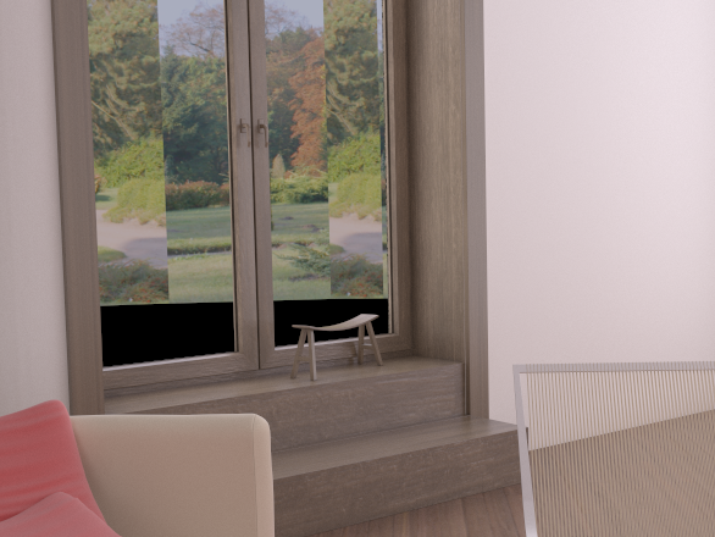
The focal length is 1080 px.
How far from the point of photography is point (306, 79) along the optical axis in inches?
191

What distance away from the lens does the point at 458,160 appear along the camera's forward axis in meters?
4.97

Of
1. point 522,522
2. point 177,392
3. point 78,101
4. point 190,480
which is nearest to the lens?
point 190,480

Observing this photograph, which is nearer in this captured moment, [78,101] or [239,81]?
[78,101]

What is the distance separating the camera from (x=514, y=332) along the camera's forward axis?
5.20 meters

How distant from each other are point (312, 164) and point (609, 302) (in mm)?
1789

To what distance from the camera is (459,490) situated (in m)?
4.47

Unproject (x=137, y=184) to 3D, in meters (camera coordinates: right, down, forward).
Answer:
(-0.89, -0.34, 4.38)

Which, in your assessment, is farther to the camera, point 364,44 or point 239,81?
point 364,44

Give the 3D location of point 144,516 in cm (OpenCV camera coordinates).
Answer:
(-49, 57, 246)

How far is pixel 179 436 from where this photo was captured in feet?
8.01

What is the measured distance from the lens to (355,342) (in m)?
5.06

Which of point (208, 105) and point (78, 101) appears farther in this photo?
point (208, 105)

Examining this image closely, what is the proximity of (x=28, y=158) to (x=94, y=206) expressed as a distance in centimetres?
28

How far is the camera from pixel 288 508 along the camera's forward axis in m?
3.95

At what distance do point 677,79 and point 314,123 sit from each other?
2.20 metres

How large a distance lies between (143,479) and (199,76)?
2453 mm

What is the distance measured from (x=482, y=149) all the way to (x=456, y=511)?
1.68m

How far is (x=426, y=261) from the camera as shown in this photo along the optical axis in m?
5.18

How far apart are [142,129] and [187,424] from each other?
2.19 meters

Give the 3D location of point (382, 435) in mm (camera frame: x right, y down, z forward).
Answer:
(107, 712, 4612)

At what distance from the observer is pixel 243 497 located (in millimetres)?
2442

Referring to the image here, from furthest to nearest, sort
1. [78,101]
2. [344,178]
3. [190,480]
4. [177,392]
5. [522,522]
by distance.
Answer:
[344,178]
[177,392]
[522,522]
[78,101]
[190,480]
